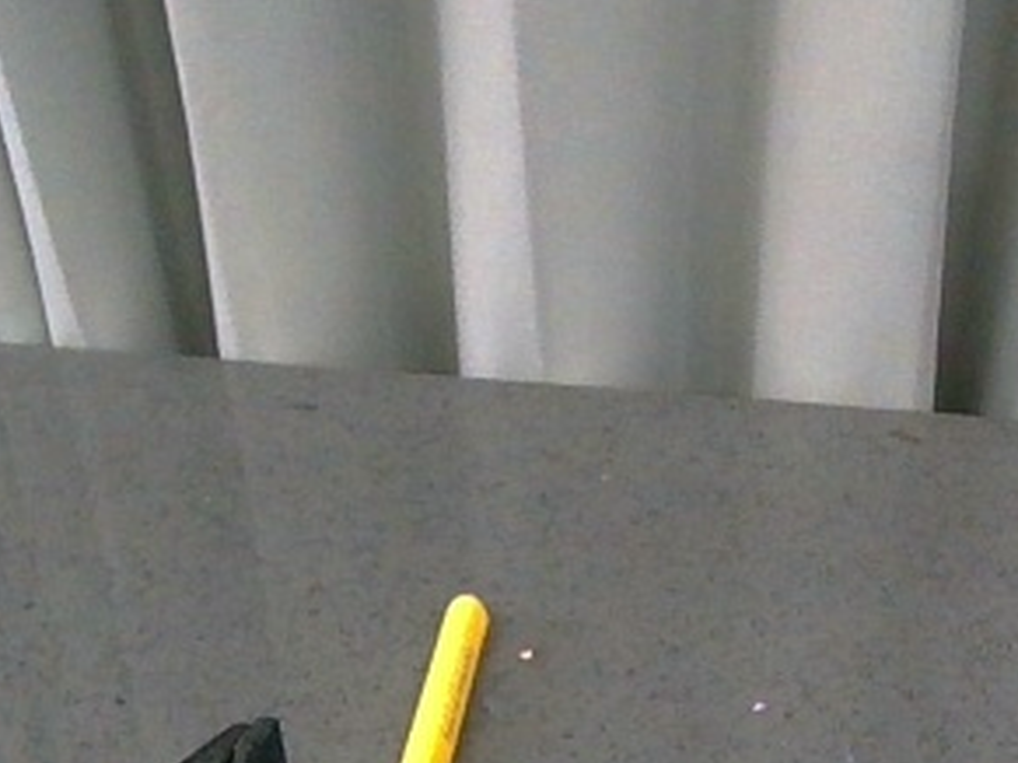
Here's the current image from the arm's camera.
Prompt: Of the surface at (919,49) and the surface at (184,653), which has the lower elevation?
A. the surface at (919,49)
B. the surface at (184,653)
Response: B.

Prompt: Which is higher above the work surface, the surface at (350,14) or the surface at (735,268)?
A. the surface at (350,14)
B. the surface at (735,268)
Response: A.

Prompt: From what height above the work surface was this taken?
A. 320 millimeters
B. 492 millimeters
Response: A.

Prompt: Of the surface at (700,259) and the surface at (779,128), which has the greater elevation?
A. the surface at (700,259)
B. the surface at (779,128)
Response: B.

